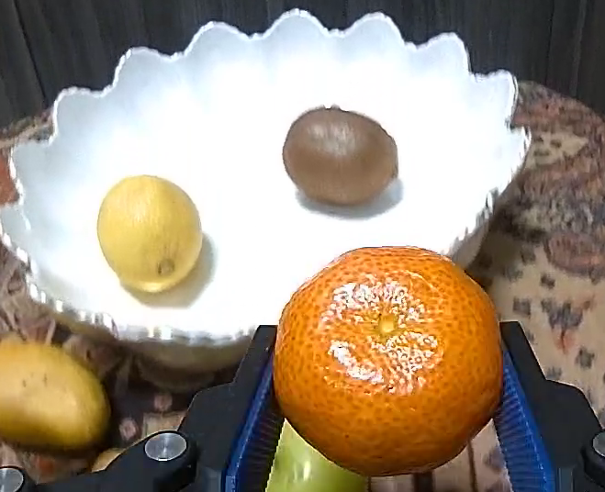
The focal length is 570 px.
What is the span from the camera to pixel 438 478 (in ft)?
0.659

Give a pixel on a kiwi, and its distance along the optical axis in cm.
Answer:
(340,155), 29.9 cm

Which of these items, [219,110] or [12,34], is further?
[12,34]

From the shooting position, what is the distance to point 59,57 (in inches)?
31.57

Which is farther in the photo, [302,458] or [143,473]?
[302,458]

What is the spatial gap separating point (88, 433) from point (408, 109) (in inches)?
10.50

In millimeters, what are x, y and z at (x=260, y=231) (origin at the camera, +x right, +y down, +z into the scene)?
(-24, -8, 319)

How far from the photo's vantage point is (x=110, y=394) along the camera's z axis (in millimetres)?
253

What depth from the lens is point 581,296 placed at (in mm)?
252

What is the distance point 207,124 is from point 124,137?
0.061 meters

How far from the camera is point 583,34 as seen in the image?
68.4cm

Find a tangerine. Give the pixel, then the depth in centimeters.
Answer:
(388, 363), 9.2 centimeters

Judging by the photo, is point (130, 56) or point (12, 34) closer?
point (130, 56)

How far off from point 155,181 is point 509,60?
2.094 feet

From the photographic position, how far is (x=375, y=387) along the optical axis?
0.090 meters

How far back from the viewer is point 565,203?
1.005ft

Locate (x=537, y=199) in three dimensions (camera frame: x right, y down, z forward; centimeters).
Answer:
(13.7, -2.6, 31.2)

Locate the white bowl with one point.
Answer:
(158, 323)

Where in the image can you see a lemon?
(149, 219)

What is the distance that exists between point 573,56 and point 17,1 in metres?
0.847

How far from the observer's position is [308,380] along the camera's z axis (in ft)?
0.315
